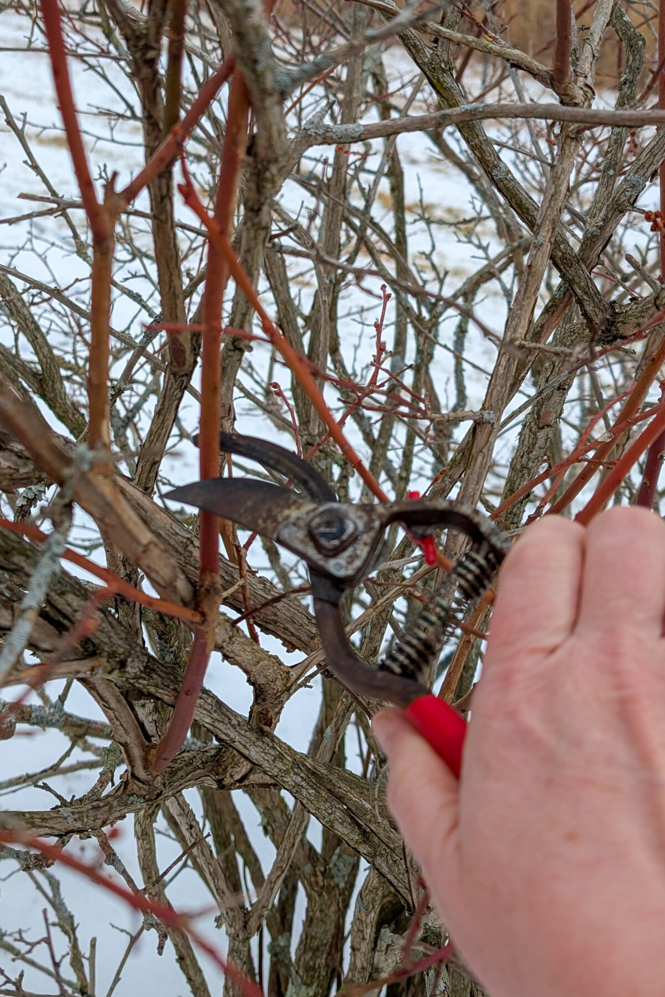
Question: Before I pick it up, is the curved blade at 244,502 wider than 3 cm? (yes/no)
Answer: No

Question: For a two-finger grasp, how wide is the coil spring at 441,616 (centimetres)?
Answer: 1.2

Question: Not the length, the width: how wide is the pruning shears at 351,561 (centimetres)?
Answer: 5.9

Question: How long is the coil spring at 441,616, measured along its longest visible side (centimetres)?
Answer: 5.3

